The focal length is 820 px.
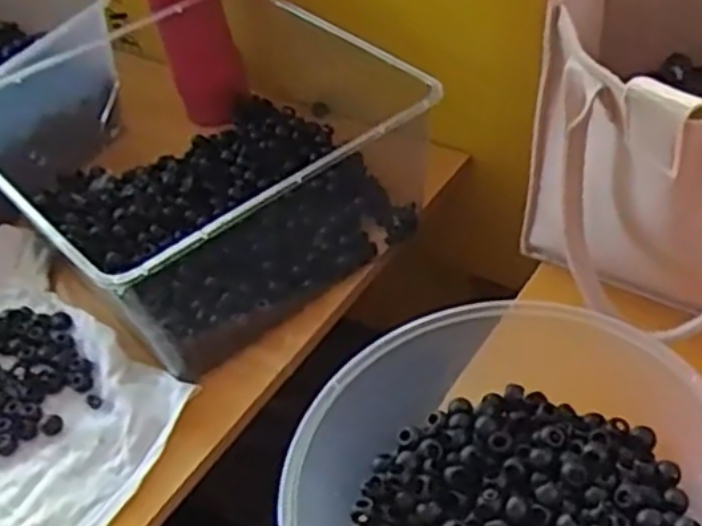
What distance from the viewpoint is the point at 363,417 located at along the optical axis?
473 mm

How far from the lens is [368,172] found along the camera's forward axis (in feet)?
2.58

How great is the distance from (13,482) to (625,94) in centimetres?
49.3

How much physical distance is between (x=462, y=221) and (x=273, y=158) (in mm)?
205

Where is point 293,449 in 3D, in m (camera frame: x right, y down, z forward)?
(-0.029, 0.098, 0.432)

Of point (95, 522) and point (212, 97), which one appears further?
point (212, 97)

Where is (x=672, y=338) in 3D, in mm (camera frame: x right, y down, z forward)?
(194, 45, 474)

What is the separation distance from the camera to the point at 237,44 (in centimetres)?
88.7

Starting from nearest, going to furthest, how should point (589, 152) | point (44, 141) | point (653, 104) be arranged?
point (653, 104), point (589, 152), point (44, 141)

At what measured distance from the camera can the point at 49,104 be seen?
83.0 centimetres

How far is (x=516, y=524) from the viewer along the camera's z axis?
435 mm

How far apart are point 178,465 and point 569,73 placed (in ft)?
1.26

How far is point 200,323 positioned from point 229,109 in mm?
329

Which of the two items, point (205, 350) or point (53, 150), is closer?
point (205, 350)

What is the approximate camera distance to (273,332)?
0.69 metres

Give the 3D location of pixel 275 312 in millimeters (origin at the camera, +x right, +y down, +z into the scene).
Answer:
(-59, 42, 687)

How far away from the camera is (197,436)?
618 millimetres

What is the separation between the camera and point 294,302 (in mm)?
697

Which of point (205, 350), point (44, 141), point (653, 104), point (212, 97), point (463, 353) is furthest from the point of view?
point (212, 97)

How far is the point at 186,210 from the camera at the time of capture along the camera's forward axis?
0.74 metres

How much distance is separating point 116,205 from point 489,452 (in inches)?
17.17

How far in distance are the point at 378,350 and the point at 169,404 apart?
0.755 ft

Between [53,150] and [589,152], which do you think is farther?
[53,150]
